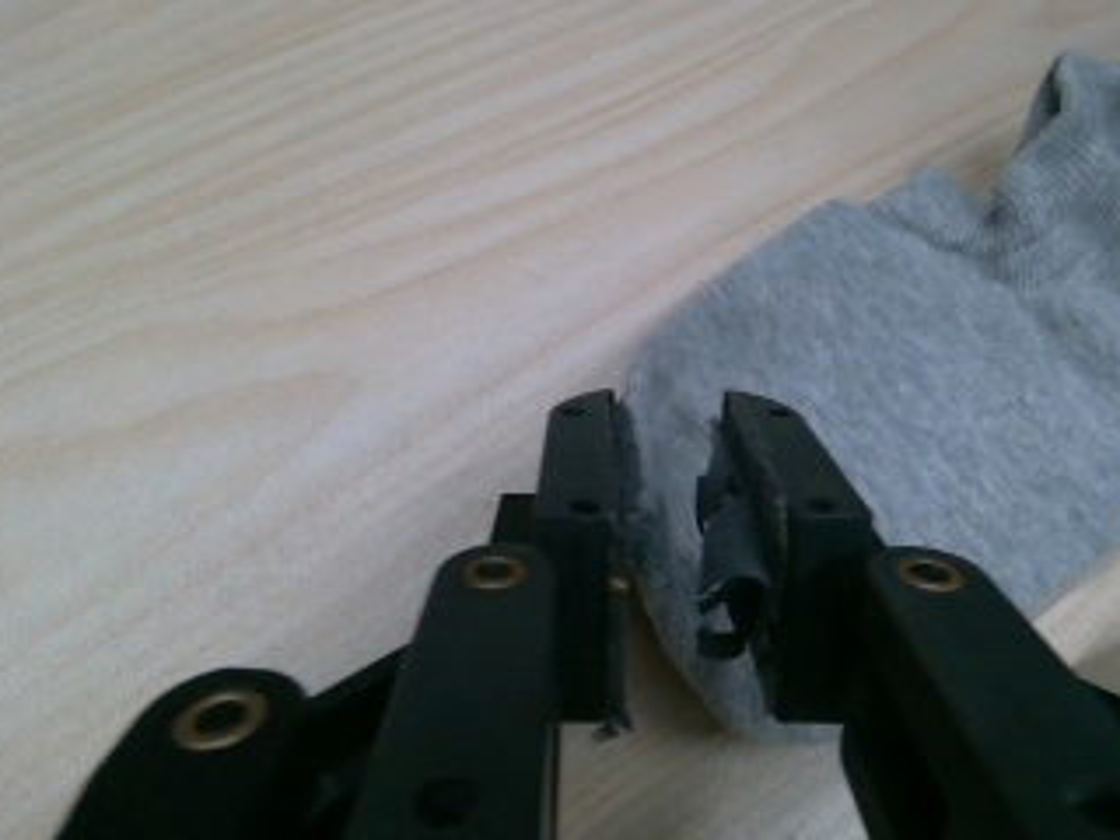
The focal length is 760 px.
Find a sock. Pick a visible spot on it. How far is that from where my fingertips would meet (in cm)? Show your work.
Where the fingertips would meet: at (674, 463), depth ≈ 11.2 cm
Sock: at (1023, 341), depth ≈ 13.7 cm
Ahead = object depth - fingertip depth = 13.7 - 11.2 = 2.5 cm
Right of the fingertips ≈ 6.6 cm
Down from the fingertips ≈ -2.1 cm
Total distance = √(ahead² + right² + down²) = √(2.5² + 6.6² + (-2.1)²) = 7.4 cm
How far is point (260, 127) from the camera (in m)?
0.154
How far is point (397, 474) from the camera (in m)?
0.123
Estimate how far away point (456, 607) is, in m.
0.066
